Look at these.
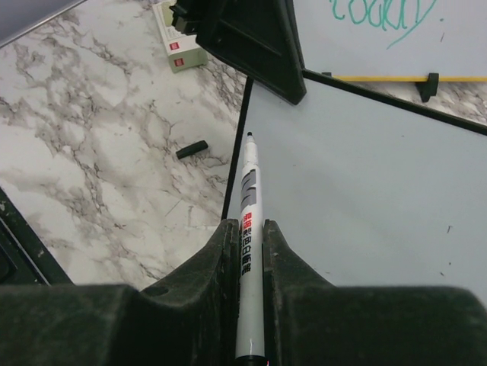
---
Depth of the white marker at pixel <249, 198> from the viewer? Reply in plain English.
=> About 5.9 inches from the camera.
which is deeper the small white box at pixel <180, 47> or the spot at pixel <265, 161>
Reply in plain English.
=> The small white box at pixel <180, 47> is further away.
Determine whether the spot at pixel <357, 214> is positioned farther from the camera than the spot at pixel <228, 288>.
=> yes
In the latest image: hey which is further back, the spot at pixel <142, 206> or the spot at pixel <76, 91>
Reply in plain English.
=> The more distant is the spot at pixel <76, 91>.
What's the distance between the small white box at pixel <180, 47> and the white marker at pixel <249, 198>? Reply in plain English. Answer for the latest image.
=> It comes to 15.3 inches.
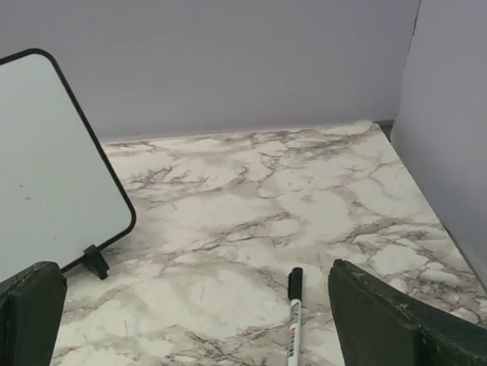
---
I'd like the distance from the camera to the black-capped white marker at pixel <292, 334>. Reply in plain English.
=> About 16.1 inches.
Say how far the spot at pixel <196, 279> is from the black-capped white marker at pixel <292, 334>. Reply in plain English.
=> Looks like 4.7 inches.
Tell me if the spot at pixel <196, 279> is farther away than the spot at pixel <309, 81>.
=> no
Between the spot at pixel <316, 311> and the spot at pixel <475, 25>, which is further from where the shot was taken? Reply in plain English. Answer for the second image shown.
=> The spot at pixel <475, 25> is farther.
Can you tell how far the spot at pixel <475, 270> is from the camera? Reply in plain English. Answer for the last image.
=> I'd say 20.4 inches.
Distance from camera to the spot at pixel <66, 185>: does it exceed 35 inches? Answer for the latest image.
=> no
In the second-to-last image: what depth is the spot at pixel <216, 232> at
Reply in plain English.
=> The spot at pixel <216, 232> sits about 4.9 inches away.
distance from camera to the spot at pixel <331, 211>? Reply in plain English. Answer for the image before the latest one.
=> It's roughly 11.3 inches from the lens.
